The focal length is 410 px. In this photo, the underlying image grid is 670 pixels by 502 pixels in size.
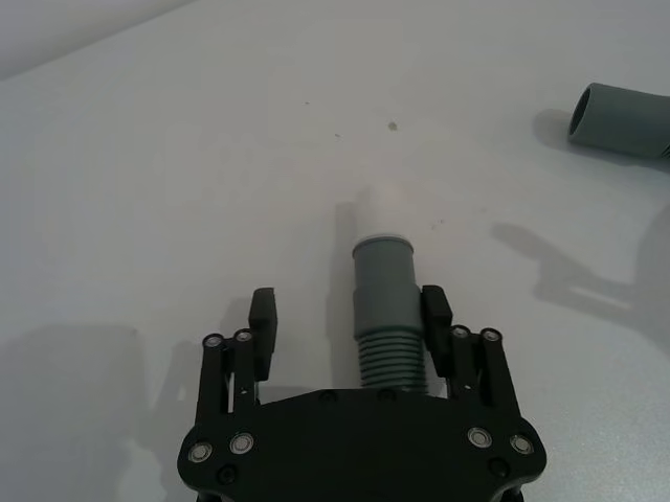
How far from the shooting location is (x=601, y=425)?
152mm

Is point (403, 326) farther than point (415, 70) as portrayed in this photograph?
No

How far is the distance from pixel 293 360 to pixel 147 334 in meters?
0.062

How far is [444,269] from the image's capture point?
176mm

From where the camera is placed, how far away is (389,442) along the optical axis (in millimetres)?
95

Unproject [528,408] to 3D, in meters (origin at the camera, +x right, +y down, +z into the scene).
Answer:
(0.072, 0.058, 0.151)

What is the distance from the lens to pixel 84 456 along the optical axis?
0.147 m

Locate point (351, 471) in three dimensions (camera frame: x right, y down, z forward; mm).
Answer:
(4, 48, 89)

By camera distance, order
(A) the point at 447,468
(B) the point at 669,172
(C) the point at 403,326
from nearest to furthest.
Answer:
(A) the point at 447,468 < (C) the point at 403,326 < (B) the point at 669,172

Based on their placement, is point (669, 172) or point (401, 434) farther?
point (669, 172)

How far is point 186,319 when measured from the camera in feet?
0.568

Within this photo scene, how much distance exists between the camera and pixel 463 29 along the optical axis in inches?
10.08

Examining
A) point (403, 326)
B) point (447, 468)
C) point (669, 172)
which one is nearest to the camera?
point (447, 468)

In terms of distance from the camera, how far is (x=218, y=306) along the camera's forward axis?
17.6 centimetres

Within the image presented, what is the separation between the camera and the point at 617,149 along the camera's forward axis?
8.10 inches

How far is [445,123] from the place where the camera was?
217mm

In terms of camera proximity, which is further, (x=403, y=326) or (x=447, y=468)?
(x=403, y=326)

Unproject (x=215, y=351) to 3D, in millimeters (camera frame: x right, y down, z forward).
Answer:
(-40, 34, 140)

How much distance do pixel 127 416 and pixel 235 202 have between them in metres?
0.102

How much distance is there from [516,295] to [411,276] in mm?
48

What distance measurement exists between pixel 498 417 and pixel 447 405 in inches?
0.50

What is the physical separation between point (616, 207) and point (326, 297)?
147mm

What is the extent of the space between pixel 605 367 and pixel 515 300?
0.042m
